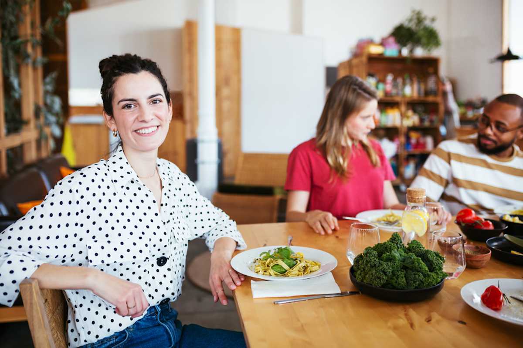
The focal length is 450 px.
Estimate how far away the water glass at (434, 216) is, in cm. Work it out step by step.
Edges: (433, 202), (438, 230)
Physical size ≈ 9.9 cm
Apparent size = √((438 − 433)² + (230 − 202)²) = 28 px
Depth = focal length × physical size ÷ apparent size = 450 × 9.9 ÷ 28 = 159.1 cm
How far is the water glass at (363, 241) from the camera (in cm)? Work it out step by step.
Edges: (352, 222), (352, 264)
Physical size ≈ 11.3 cm
Apparent size = 264 − 222 = 42 px
Depth = focal length × physical size ÷ apparent size = 450 × 11.3 ÷ 42 = 121.1 cm
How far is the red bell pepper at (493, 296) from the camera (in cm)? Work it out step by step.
Edges: (493, 285), (493, 310)
Physical size ≈ 5.5 cm
Apparent size = 310 − 285 = 25 px
Depth = focal length × physical size ÷ apparent size = 450 × 5.5 ÷ 25 = 99.0 cm
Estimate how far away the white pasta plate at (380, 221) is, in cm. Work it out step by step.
Edges: (356, 217), (401, 222)
Physical size ≈ 18.9 cm
Apparent size = √((401 − 356)² + (222 − 217)²) = 45 px
Depth = focal length × physical size ÷ apparent size = 450 × 18.9 ÷ 45 = 189.0 cm
